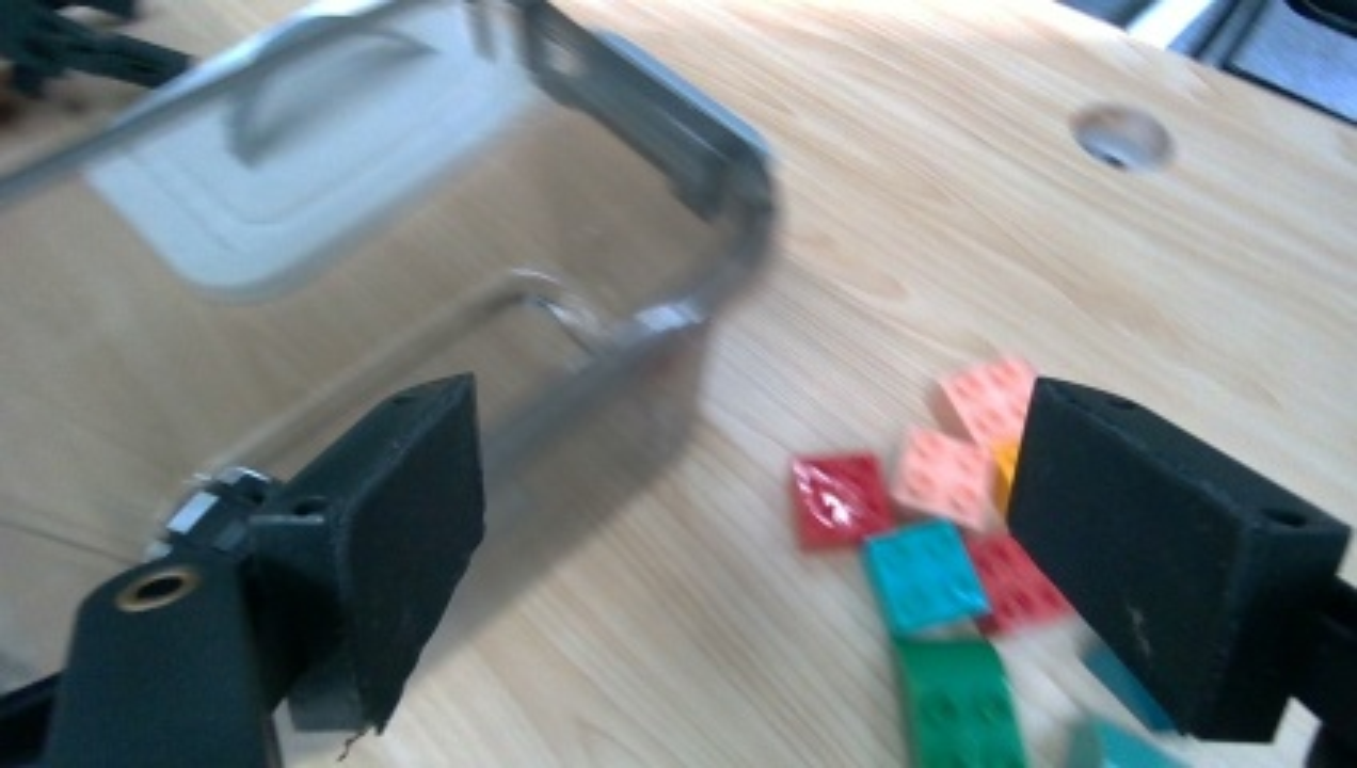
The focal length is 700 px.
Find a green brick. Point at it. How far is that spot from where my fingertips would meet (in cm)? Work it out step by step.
Where the fingertips would meet: at (732, 423), depth ≈ 11.2 cm
Green brick: at (964, 731), depth ≈ 21.3 cm
Forward = object depth − fingertip depth = 21.3 − 11.2 = 10.1 cm
Right of the fingertips ≈ 8.0 cm
Down from the fingertips ≈ 10.1 cm
Total distance = √(forward² + right² + down²) = √(10.1² + 8.0² + 10.1²) = 16.4 cm
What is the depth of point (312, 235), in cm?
34.0
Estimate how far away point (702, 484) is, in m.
0.28
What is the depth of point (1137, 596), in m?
0.08
